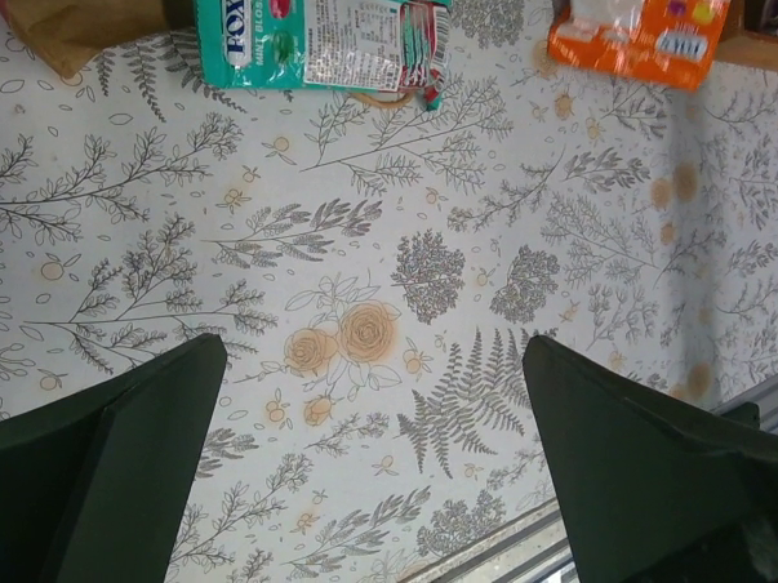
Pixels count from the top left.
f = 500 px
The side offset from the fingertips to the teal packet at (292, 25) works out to 0.043m left.
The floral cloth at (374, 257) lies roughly 0.178m from the fingertips.
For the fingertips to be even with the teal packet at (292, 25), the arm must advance 0.182m.
